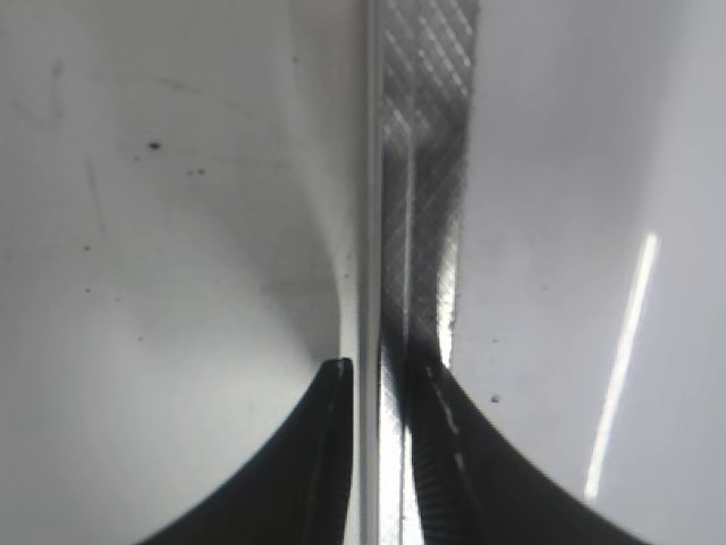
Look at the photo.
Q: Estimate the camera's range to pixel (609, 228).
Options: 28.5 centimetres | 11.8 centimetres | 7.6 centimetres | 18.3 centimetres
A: 11.8 centimetres
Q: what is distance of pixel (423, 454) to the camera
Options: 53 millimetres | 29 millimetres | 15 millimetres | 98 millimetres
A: 98 millimetres
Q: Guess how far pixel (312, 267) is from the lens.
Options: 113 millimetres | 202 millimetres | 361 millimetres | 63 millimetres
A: 113 millimetres
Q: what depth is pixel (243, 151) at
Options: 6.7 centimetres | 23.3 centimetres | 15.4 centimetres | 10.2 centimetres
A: 10.2 centimetres
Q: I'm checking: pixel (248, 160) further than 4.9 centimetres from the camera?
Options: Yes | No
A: Yes
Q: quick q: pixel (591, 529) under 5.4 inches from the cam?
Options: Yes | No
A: Yes
